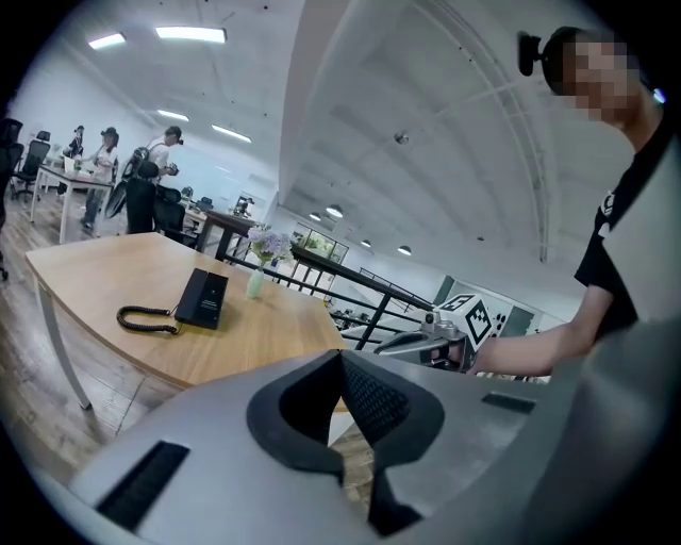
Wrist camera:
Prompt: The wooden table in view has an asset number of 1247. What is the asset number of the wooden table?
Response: 1247

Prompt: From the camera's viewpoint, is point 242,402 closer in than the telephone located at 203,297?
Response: Yes

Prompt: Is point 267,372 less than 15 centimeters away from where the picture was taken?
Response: Yes

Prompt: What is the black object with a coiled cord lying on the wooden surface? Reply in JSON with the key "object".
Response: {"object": "telephone"}

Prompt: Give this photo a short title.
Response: Gripper's view of a bright office

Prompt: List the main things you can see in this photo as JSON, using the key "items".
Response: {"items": ["table", "telephone", "coiled cord", "vase", "flowers", "railing", "office chairs", "people", "ceiling lights", "gripper", "cube with black and white markers"]}

